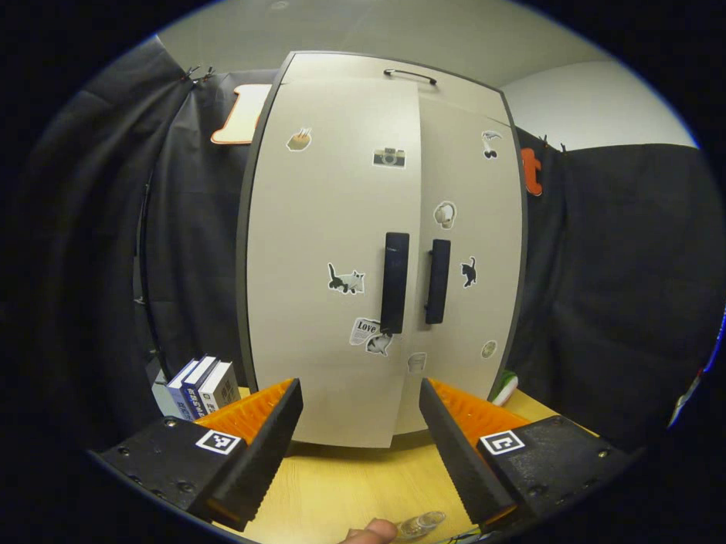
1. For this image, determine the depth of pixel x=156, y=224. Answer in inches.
20.7 inches.
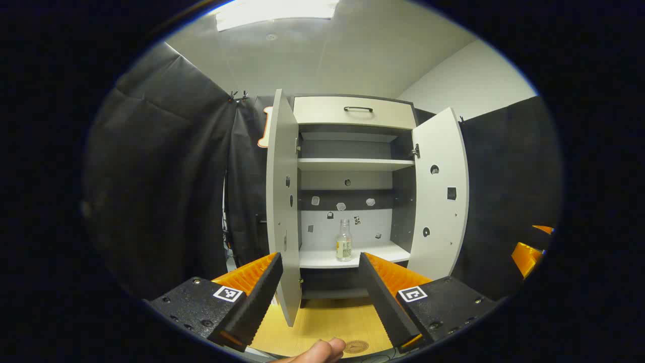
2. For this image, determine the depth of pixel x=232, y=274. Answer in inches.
3.5 inches.
